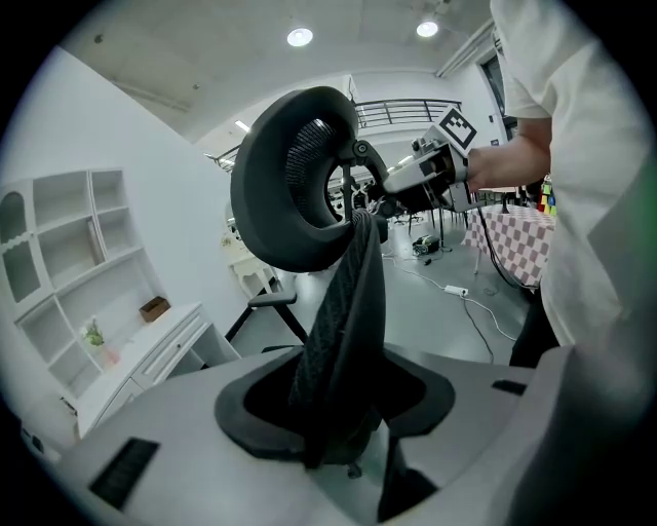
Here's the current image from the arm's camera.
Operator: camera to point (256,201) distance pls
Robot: Roughly 4.2 in
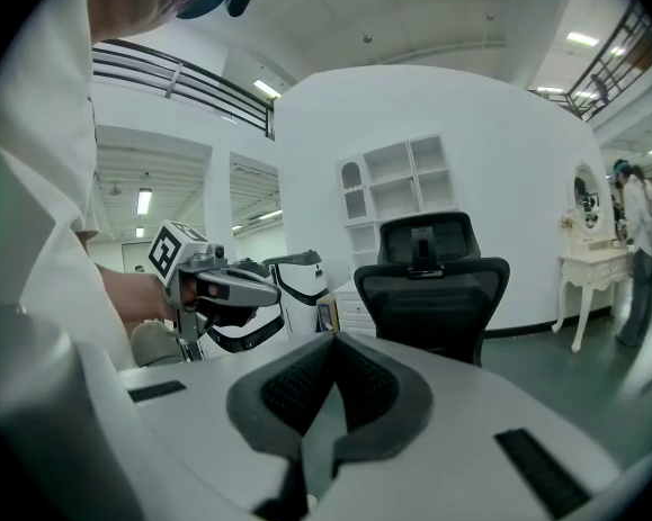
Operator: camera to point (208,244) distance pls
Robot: Roughly 9.2 in
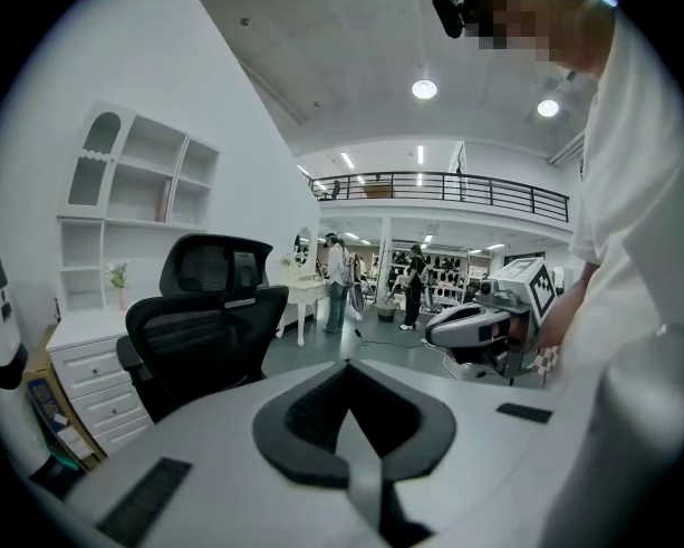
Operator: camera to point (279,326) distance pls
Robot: Roughly 86.1 in
